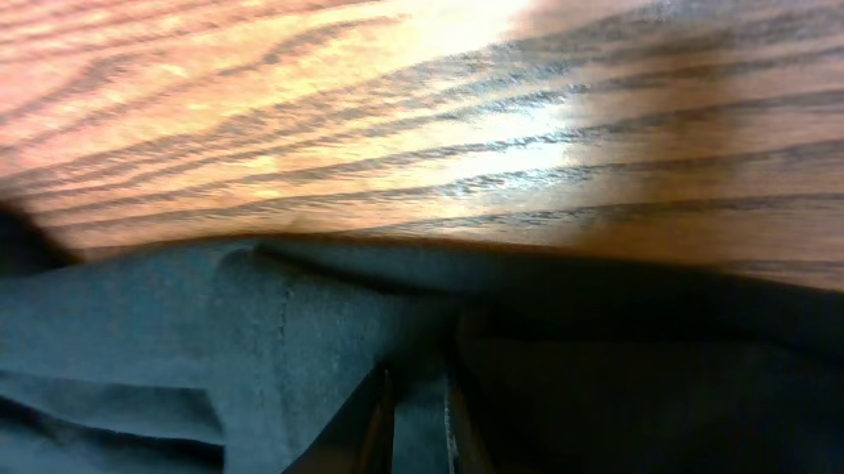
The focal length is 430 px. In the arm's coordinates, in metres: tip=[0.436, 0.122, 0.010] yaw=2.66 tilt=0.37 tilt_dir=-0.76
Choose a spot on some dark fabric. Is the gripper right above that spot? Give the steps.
Dark fabric: at (189, 353)
Going straight down, the gripper lands at: (426, 376)
Gap right in the image: about -0.071 m
Gap up in the image: about -0.009 m (as if seen from straight overhead; perspective puts the point's pixel above the landing spot)
Image right, in the arm's axes = (cos(yaw), sin(yaw)) = (cos(2.66), sin(2.66)) = (-0.886, 0.463)
Image up, in the arm's axes = (-sin(yaw), cos(yaw)) = (-0.463, -0.886)
Move = gap right * image right + gap up * image up = -0.071 * (-0.886, 0.463) + (-0.009) * (-0.463, -0.886) = (0.067, -0.025) m
Goal = tip + move = (0.436, 0.122) + (0.067, -0.025) = (0.503, 0.097) m
Distance to move = sqrt(0.067^2 + (-0.025)^2) = 0.072 m
Lined up (within 0.02 m)? 0.072 >= 0.02, so no
